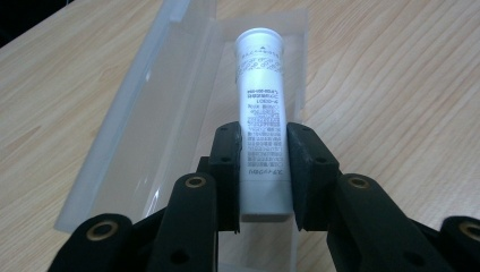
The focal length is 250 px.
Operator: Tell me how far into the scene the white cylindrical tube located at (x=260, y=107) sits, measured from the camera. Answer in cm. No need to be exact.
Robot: 10 cm
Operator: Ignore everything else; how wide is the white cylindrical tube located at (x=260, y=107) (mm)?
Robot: 19 mm
